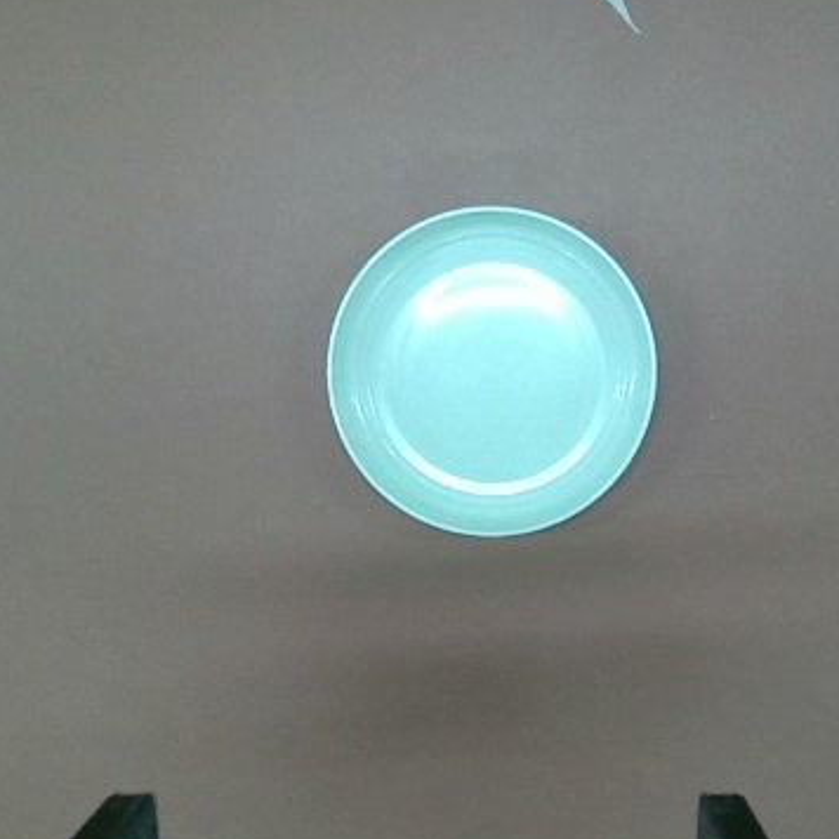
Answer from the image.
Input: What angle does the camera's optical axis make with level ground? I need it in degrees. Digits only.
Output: 83
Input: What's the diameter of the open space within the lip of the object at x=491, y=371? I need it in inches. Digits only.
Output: 7.2
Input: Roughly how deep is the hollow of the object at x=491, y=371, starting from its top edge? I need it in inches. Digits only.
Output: 0.7
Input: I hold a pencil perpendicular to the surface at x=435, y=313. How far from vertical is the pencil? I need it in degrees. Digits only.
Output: 4
